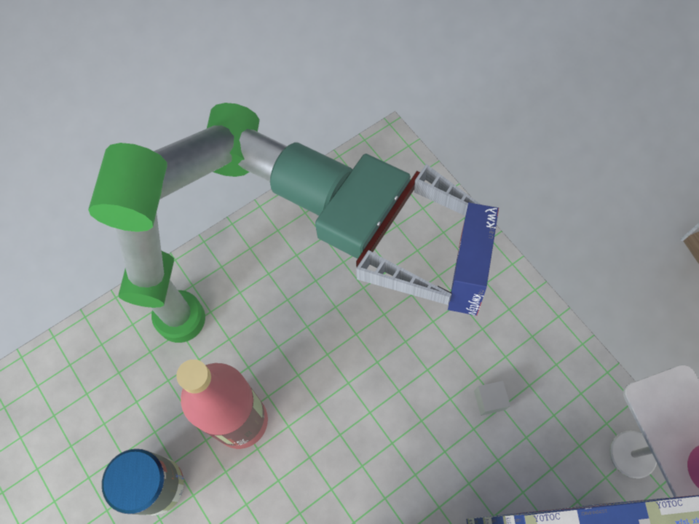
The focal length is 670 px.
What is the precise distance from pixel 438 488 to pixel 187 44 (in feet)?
5.78

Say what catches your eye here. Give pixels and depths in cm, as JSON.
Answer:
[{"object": "bottle", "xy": [221, 403], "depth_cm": 71.2}, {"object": "can", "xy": [142, 483], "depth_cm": 79.1}]

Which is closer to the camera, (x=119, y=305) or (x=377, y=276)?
(x=377, y=276)

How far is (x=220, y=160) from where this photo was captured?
674mm

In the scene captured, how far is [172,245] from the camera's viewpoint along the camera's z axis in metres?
1.92

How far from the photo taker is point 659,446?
750 millimetres

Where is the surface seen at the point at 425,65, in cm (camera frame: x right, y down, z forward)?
(24.4, -63.0, 214.8)

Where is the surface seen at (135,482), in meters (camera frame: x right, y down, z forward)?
(-0.253, 0.260, 0.792)

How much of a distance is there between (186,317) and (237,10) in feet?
5.23

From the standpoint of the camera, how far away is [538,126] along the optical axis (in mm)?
2063

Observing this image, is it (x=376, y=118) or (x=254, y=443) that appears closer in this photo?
(x=254, y=443)

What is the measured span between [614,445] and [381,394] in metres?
0.32

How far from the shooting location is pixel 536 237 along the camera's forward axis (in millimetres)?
1926

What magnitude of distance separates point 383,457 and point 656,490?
1.194ft

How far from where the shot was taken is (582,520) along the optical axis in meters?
0.58

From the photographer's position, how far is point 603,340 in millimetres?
1814

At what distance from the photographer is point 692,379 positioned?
0.78m

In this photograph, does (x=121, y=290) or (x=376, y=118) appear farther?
(x=376, y=118)
